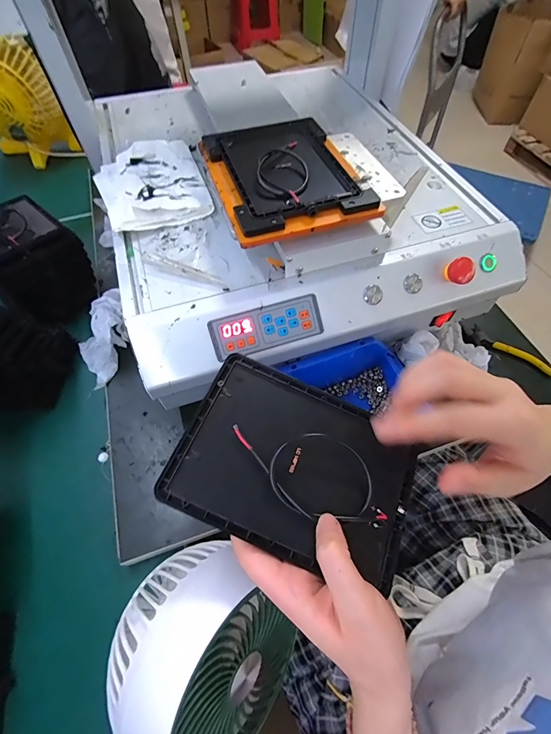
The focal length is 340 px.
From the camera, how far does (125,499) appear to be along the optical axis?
0.40 m

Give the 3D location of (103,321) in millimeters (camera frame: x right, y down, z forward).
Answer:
(-226, -60, 457)

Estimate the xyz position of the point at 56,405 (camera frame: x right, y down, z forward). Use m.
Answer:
(-0.311, 0.055, 0.494)

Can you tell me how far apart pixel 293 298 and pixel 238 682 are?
31.8 cm

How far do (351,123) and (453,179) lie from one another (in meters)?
0.20

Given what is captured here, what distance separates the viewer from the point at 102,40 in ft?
2.99

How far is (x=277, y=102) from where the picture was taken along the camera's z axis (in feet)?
1.76

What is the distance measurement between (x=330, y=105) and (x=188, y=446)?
25.15 inches

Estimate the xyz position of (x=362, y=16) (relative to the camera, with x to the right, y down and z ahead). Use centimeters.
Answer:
(14.9, -59.7, 57.7)

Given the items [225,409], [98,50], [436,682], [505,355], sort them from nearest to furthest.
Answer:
1. [225,409]
2. [436,682]
3. [505,355]
4. [98,50]

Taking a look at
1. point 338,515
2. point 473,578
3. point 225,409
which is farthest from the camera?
point 473,578

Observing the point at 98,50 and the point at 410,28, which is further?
the point at 98,50

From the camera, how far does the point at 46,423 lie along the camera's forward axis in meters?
0.48

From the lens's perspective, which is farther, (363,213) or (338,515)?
(363,213)

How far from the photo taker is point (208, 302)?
349mm

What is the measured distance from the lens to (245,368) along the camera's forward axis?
0.873 ft

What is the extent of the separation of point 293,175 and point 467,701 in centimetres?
49.8

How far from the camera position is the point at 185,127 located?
0.55 metres

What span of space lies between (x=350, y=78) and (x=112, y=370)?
2.242 ft

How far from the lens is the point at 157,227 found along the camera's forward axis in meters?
0.41

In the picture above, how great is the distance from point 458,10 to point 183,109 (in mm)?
1671

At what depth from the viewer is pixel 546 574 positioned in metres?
0.30
